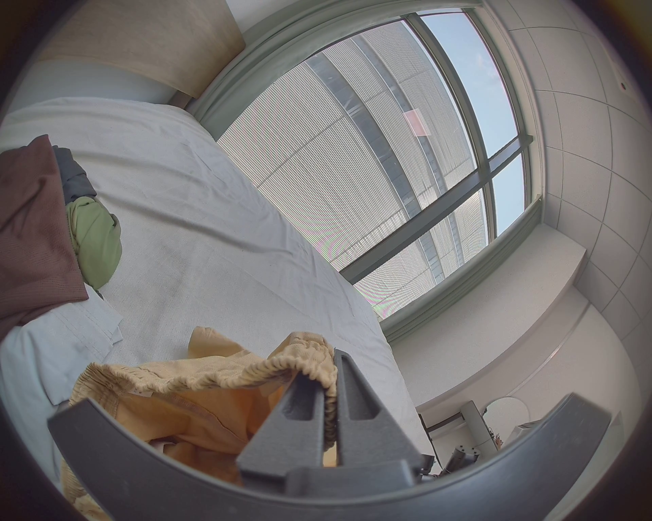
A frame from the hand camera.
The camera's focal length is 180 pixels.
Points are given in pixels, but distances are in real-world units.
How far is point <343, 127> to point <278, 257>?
93.7 centimeters
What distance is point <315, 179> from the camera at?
108.9 centimeters
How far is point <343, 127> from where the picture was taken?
94.3 centimeters
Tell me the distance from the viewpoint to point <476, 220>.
141.9 centimeters
